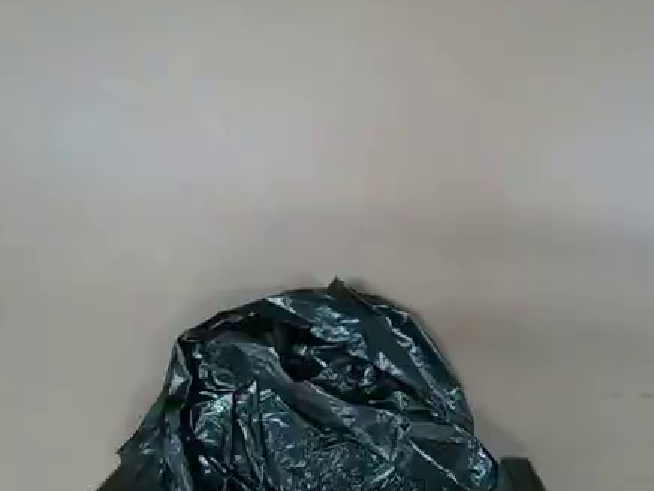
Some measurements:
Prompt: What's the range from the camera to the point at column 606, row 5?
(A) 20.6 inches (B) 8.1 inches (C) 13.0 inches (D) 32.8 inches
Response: A

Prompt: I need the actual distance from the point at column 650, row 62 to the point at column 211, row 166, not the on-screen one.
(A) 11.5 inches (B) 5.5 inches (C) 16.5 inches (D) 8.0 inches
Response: C

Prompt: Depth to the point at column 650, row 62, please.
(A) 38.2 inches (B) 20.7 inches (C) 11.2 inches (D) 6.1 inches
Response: B

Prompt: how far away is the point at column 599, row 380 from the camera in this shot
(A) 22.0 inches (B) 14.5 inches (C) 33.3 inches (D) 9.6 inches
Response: A

